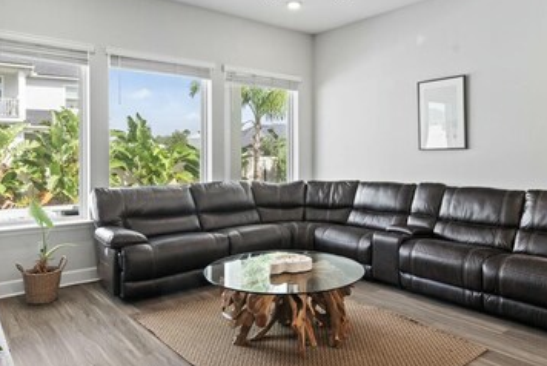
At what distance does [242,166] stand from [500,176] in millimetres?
3065

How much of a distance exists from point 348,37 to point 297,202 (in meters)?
2.30

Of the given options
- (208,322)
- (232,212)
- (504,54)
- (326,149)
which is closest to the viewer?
(208,322)

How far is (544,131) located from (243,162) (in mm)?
3469

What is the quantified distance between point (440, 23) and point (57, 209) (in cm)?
441

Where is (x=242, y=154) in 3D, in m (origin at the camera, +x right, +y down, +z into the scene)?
(-0.39, -0.38, 5.65)

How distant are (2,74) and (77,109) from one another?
0.68 metres

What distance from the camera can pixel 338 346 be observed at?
9.29 ft

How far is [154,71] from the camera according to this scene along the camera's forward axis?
482 centimetres

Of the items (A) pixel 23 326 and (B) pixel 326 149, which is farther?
(B) pixel 326 149

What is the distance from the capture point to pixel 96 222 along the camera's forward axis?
4.28 m

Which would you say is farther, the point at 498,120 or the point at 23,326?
the point at 498,120

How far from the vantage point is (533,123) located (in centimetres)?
381

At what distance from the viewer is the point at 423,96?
474cm

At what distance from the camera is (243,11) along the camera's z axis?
16.9 feet

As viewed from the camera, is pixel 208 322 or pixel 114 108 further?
pixel 114 108

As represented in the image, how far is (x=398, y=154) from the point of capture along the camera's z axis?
5.10 metres

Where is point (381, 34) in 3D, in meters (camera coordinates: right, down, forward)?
(1.36, -1.85, 5.19)

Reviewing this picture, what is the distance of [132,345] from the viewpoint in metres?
2.99

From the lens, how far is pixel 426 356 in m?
2.67

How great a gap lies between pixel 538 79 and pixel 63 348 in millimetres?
4364

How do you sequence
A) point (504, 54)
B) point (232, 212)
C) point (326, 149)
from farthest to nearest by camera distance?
point (326, 149) → point (232, 212) → point (504, 54)

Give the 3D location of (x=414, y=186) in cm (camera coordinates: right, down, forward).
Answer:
(153, 4, 457)
